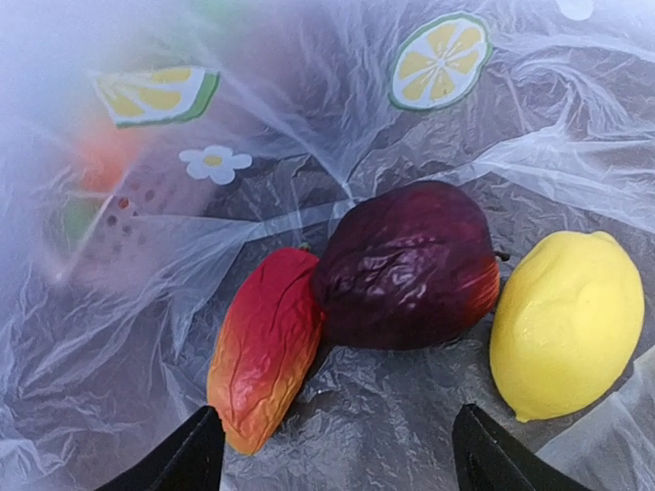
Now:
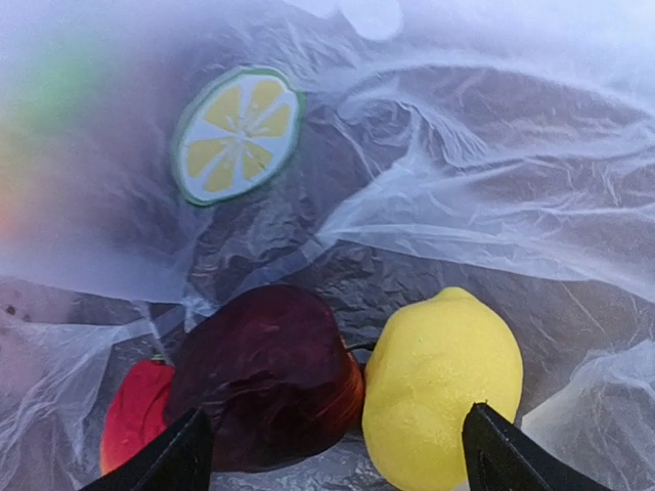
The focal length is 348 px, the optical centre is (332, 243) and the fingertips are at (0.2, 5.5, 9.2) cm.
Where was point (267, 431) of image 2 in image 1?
[415, 293]
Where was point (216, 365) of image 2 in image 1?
[381, 227]
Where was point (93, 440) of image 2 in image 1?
[197, 335]
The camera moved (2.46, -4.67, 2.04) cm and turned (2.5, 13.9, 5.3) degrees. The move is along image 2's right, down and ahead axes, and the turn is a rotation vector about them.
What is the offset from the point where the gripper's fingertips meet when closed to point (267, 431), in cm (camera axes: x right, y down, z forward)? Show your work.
In image 1: (415, 293)
Lens distortion: too large to triangulate
Estimated depth ≈ 10.6 cm
Right of the camera ≈ -2.2 cm
Down from the camera ≈ 6.4 cm
Offset = (right, down, depth) - fingertips = (-2.2, 6.4, 10.6) - (0.2, 5.5, 9.2) = (-2.4, 0.9, 1.4) cm
Would the fingertips close on that exact spot? maybe
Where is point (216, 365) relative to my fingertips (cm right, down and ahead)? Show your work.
In image 1: (381, 227)
Lens distortion: too large to triangulate
Estimated depth ≈ 11.4 cm
Right of the camera ≈ -4.1 cm
Down from the camera ≈ 4.4 cm
Offset = (right, down, depth) - fingertips = (-4.1, 4.4, 11.4) - (0.2, 5.5, 9.2) = (-4.3, -1.1, 2.2) cm
Would the fingertips close on that exact spot? no
